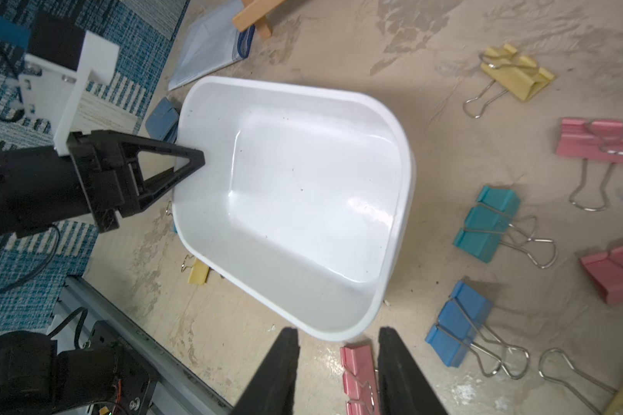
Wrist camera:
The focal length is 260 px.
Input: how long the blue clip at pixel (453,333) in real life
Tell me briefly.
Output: Around 2.0 inches, longest side.
